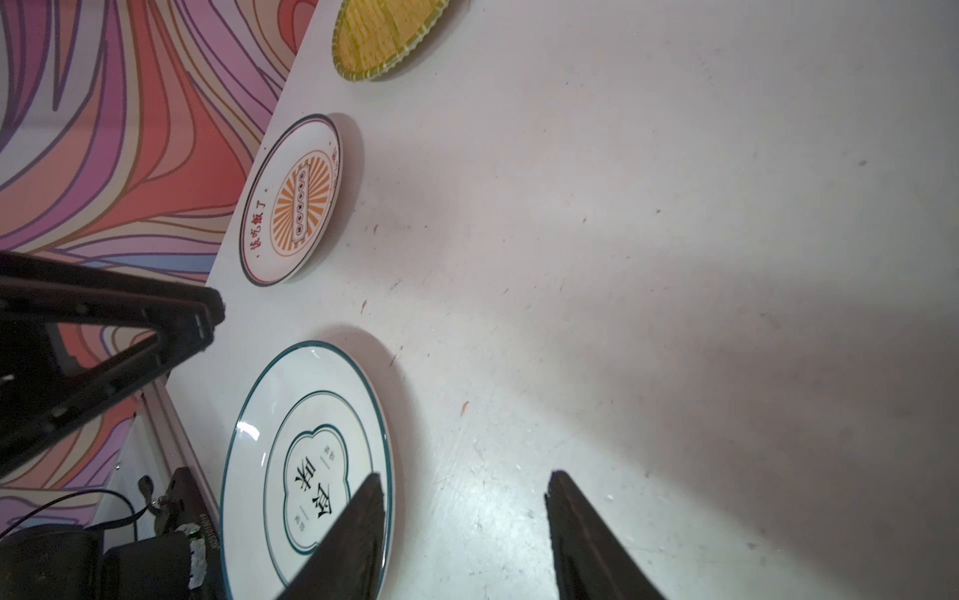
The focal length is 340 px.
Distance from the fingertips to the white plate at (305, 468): 23.0 centimeters.
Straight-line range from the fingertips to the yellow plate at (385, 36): 38.4 centimeters.
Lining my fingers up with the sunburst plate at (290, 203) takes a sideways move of 19.7 centimeters left.
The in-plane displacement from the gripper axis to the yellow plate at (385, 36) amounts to 8.4 centimeters left and 15.7 centimeters up.
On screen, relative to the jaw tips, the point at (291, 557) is lower.
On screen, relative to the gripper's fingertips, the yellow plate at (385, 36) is higher.
